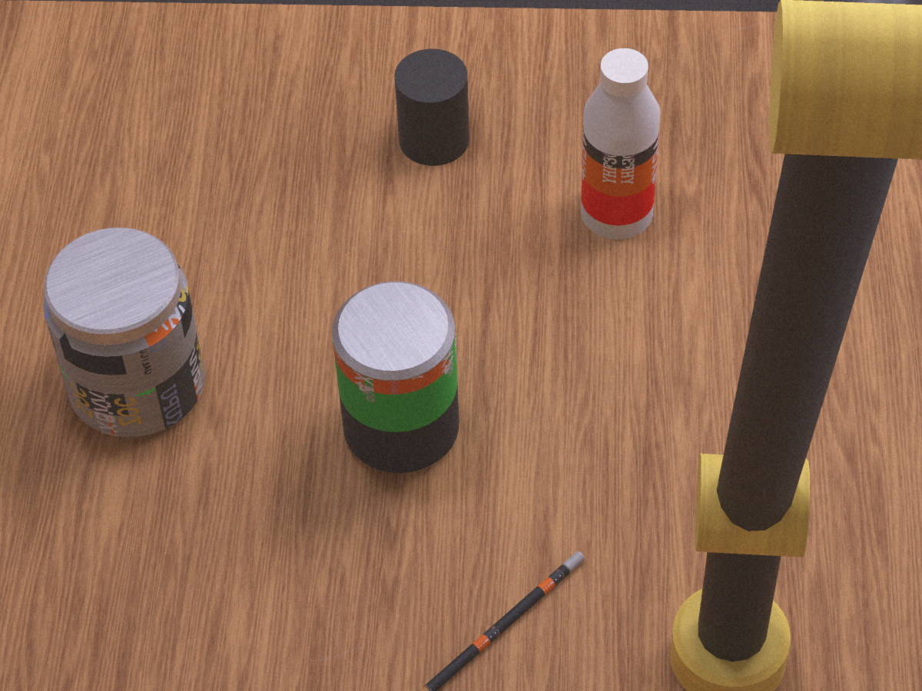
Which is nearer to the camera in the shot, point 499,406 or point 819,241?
point 819,241

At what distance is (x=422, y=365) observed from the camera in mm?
1315

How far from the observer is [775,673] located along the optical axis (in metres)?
1.280

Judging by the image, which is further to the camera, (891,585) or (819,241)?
(891,585)

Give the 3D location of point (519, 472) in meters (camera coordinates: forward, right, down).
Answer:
(1.398, 0.036, 0.080)

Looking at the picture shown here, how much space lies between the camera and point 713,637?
1265 mm

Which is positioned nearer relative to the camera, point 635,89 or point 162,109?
point 635,89

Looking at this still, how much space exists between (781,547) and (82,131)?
0.655m

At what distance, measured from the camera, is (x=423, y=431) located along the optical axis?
1.364 m

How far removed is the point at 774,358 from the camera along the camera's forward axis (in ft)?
3.082

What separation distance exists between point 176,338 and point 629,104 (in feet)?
1.058

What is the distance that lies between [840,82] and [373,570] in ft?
2.278

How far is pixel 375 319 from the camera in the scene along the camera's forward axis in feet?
4.379

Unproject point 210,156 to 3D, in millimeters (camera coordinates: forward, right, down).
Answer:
(1560, -176, -133)

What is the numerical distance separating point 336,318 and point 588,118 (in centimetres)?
22.5

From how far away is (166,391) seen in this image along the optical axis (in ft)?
4.556

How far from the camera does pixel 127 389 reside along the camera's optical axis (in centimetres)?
137.2

